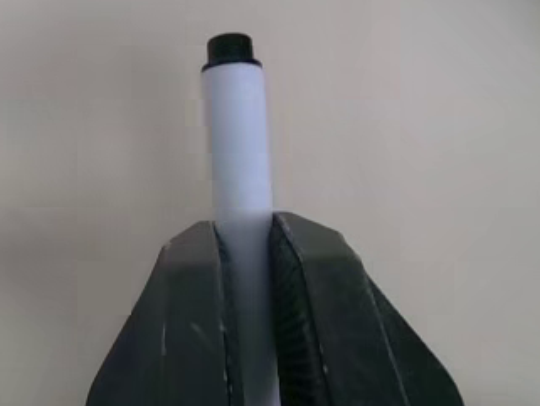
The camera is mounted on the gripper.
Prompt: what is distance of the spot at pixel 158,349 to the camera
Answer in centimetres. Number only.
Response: 6.7

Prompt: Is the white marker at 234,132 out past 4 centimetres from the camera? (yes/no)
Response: Yes

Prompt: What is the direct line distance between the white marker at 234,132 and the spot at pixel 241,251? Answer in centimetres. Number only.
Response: 1.7

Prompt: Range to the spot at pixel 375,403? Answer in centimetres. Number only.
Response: 6.4

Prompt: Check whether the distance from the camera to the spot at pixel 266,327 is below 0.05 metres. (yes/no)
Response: No

